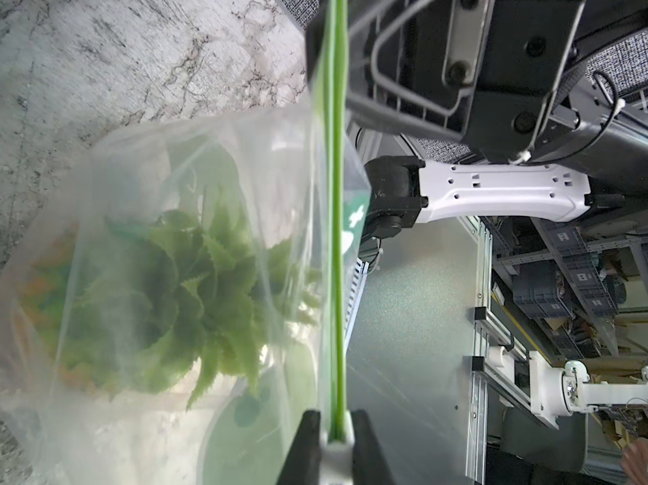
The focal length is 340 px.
- Measured only along the gripper's pointing direction, how far away from the fingertips is the green zip strip?
- 1.9 cm
- sideways and vertical correction to aim the gripper at the green zip strip?
- right 0.1 cm, up 8.7 cm
